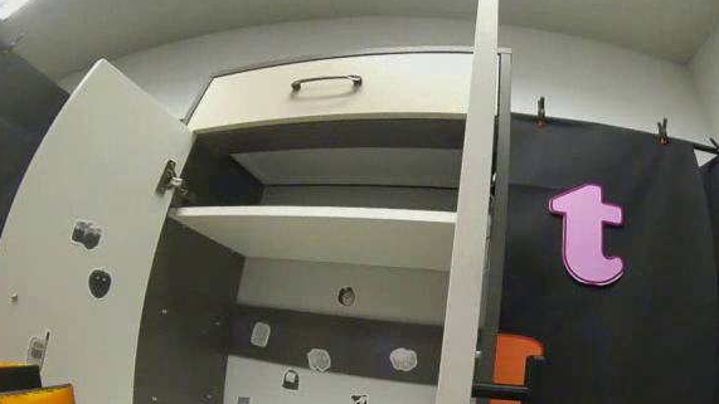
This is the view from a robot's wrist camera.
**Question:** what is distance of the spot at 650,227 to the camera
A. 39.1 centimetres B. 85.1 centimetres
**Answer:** B.

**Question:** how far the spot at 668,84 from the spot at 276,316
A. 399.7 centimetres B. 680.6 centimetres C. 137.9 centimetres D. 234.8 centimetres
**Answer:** D.

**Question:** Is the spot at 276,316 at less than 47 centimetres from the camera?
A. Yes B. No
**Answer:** B.

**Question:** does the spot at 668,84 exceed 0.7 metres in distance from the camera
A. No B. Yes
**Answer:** B.

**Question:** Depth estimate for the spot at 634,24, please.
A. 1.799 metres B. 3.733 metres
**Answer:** A.

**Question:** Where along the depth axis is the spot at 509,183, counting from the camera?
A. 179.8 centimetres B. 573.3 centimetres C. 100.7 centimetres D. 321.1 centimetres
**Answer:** C.

